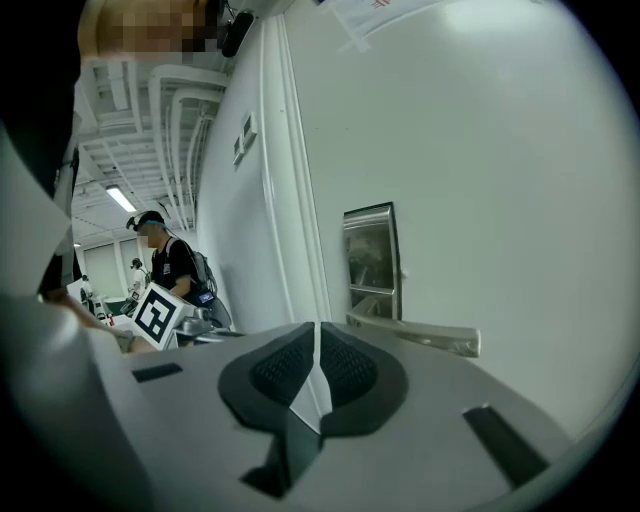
**Give the depth of the plate seen at x=372, y=259 relative to the camera. Answer in centimetres.**
Roughly 18.0 centimeters.

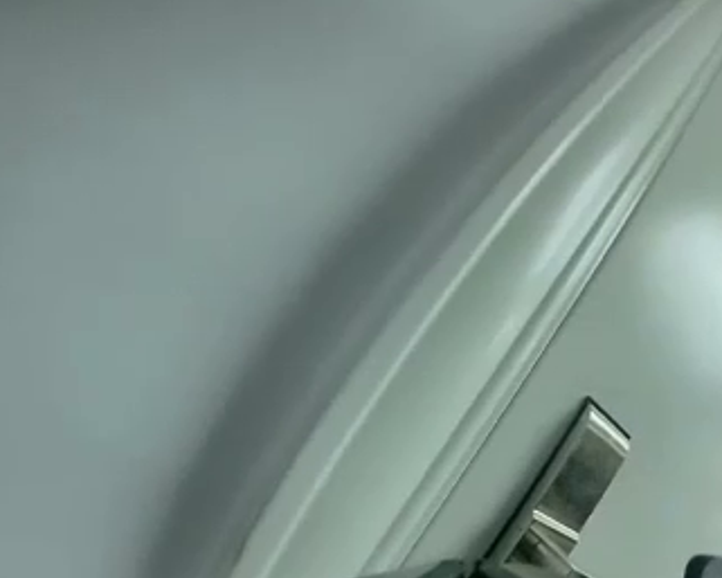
**Give the depth of the spot at x=432, y=102 relative to the camera. Answer in centimetres.**
Roughly 22.4 centimeters.

